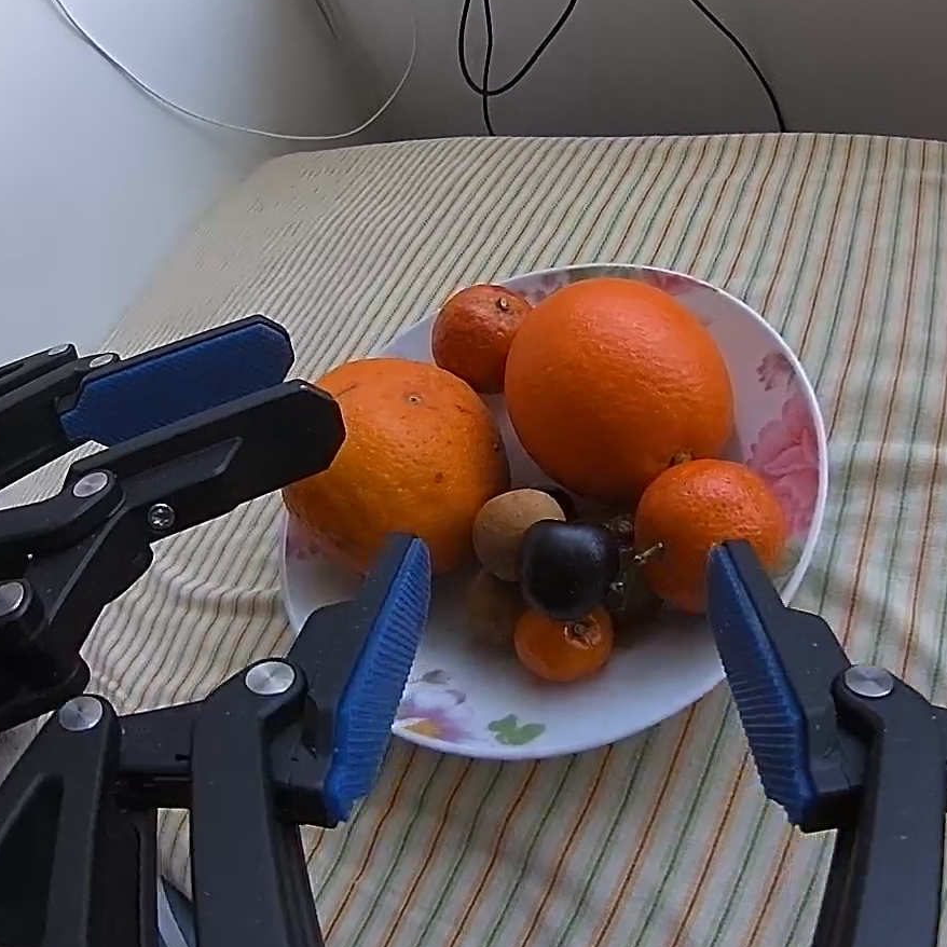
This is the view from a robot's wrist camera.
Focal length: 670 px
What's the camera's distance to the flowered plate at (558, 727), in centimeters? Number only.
15
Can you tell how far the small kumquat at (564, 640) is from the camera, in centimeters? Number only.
15
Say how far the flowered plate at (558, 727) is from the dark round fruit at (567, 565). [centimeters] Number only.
4
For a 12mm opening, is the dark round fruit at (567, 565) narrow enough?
no
